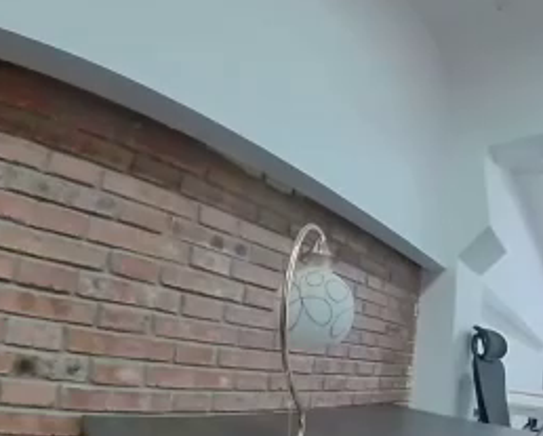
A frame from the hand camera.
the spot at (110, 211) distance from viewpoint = 26.9 inches
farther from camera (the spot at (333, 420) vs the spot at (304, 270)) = the spot at (333, 420)
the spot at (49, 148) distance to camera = 24.8 inches
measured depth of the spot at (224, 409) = 28.4 inches
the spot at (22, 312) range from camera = 20.4 inches
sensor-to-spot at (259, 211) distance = 37.4 inches
